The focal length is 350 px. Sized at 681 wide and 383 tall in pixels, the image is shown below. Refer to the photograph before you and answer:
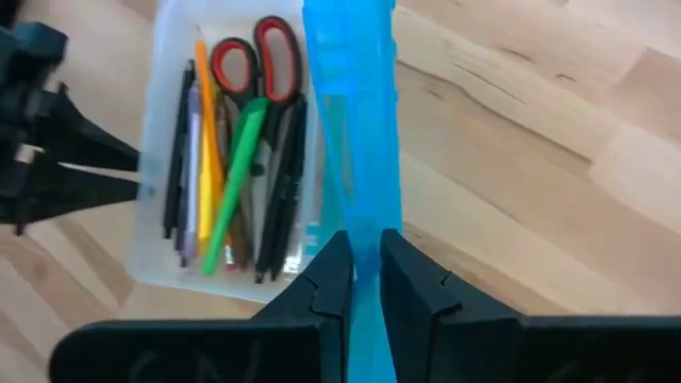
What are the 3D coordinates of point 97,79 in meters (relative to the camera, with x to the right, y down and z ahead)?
(-0.231, -0.108, 0.327)

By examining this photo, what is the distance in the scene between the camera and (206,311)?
0.285 metres

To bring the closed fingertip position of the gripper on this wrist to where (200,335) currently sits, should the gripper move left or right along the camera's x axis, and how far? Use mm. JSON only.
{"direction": "left", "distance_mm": 24}

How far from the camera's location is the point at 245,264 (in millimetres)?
262

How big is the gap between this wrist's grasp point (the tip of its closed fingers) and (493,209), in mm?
145

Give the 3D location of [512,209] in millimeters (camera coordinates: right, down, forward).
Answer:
(111, 11, 220)

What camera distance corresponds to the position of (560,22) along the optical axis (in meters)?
0.214

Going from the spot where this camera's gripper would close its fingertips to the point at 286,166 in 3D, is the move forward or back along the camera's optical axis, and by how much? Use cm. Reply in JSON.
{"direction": "forward", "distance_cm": 13.2}

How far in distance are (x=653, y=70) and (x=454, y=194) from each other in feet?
0.436

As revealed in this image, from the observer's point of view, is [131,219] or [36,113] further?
[131,219]

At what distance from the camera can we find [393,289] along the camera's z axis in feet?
0.284

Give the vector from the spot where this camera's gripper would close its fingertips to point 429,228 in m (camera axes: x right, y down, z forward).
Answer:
(0.051, 0.006, 0.125)

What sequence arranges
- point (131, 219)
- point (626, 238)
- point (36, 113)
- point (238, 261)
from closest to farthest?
point (36, 113), point (626, 238), point (238, 261), point (131, 219)

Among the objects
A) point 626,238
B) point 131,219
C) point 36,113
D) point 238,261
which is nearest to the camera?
point 36,113

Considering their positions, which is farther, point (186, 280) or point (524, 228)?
point (186, 280)

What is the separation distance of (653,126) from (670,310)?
10.7 cm

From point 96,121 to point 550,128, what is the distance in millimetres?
383

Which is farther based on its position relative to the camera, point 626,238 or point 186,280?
point 186,280

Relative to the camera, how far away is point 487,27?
0.225 m

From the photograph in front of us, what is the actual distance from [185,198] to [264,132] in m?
0.076

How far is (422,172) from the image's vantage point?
0.774 feet

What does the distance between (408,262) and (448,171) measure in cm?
16.3

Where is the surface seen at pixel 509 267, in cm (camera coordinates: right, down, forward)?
(10.9, 4.8, 22.0)

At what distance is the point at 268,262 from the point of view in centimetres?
24.6

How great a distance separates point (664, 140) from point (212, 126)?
11.28 inches

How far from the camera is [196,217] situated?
0.251 meters

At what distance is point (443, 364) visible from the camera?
6.0 centimetres
